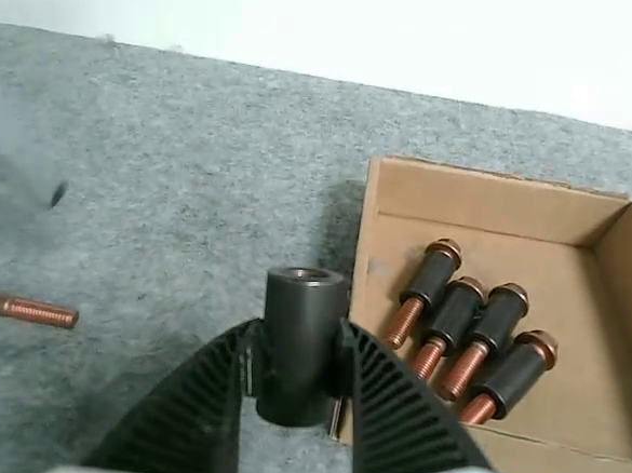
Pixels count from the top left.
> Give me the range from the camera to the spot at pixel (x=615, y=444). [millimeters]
212 mm
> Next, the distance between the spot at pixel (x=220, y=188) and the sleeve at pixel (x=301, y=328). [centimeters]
20.9 cm
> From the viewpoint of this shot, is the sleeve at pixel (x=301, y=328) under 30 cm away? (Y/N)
Y
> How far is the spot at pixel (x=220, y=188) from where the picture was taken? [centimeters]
31.6 cm
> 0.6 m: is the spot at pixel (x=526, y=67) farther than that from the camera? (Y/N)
N
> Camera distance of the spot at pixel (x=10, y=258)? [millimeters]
257 mm
